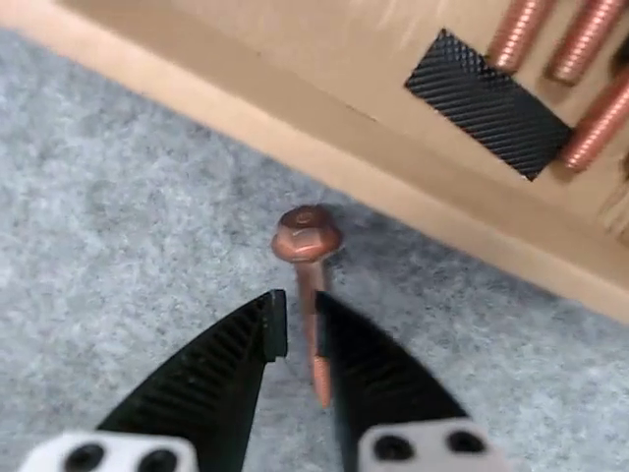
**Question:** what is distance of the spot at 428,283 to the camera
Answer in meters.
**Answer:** 0.153 meters

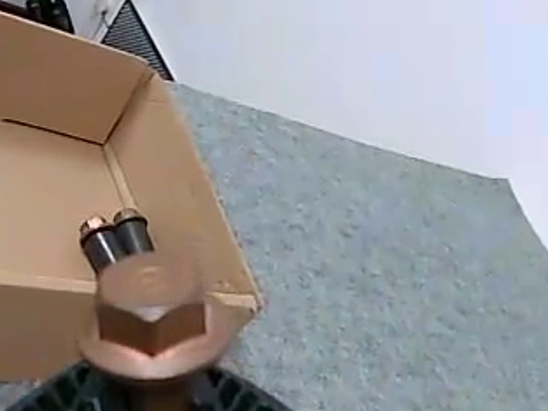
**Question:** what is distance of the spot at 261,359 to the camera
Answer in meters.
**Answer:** 0.446 meters

